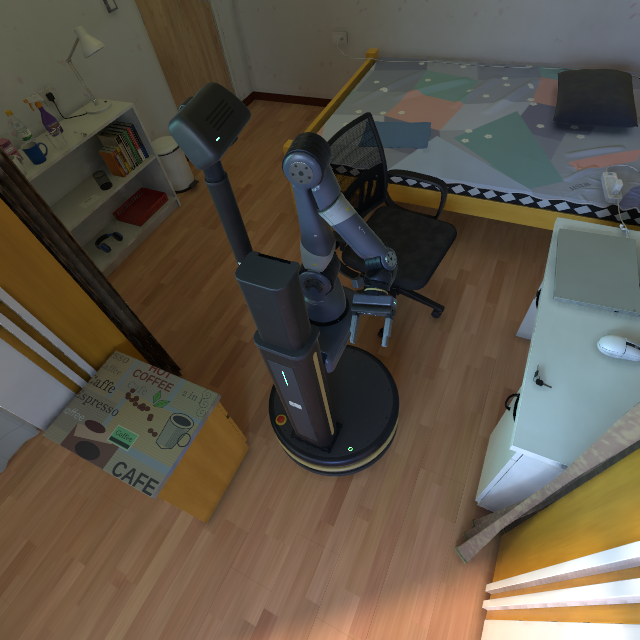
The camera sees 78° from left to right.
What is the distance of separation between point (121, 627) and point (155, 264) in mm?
2066

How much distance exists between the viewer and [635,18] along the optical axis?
2.528m

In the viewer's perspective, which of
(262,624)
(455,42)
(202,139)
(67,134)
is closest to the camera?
(202,139)

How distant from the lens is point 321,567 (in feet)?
5.227

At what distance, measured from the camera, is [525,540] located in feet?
4.143

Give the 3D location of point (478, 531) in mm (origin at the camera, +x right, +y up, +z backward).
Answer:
(602, -803, -1501)

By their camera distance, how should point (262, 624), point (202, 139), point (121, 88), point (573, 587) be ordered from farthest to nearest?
point (121, 88)
point (262, 624)
point (573, 587)
point (202, 139)

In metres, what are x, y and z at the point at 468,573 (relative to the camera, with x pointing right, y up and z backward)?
(0.573, -0.979, -1.527)

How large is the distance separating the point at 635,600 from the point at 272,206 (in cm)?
289.3

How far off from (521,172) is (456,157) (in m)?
0.365

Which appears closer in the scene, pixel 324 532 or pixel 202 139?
pixel 202 139

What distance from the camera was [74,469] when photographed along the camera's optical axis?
1.958 metres

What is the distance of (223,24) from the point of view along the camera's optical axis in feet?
11.532

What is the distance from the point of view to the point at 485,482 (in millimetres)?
1515

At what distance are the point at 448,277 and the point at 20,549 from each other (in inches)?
101.10

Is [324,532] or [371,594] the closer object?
[371,594]

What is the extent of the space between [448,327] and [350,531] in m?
1.168

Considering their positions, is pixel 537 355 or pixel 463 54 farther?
pixel 463 54

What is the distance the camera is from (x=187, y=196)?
3.257m

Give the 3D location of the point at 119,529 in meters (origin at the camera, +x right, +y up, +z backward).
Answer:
(-0.896, -0.936, -1.767)

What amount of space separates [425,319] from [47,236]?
1806 mm

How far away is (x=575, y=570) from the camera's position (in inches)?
32.12

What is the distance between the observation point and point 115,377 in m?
1.592
